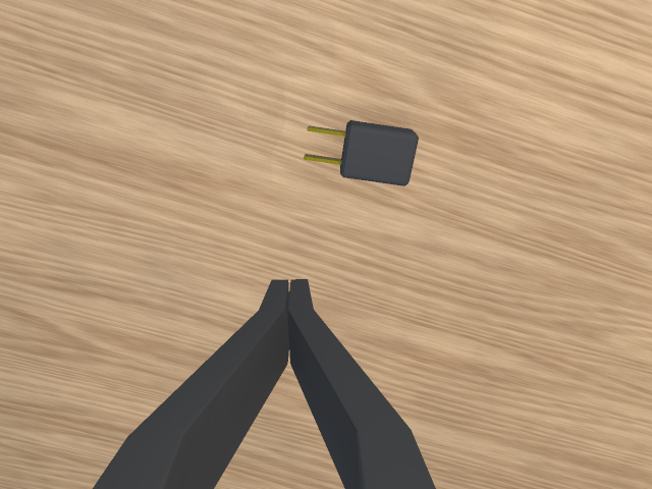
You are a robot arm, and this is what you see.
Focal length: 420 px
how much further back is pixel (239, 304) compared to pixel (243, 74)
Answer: Approximately 4.7cm
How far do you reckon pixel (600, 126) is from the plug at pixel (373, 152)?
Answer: Approximately 10.7cm
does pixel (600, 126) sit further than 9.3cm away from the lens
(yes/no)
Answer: Yes
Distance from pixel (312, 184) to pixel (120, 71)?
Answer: Approximately 10.0cm
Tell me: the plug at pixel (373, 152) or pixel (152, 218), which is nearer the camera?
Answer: The plug at pixel (373, 152)
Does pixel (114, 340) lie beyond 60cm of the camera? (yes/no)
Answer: No
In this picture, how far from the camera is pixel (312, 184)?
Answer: Approximately 20.6cm
